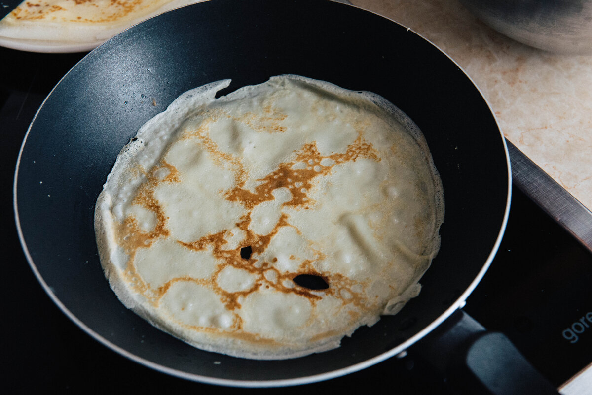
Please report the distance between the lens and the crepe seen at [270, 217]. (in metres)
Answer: 0.364
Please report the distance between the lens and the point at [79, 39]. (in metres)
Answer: 0.419
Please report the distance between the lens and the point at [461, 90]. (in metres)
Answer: 0.357
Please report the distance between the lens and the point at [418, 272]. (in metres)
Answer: 0.343
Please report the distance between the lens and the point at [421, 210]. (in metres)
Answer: 0.364
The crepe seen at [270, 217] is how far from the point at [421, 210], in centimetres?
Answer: 8.7
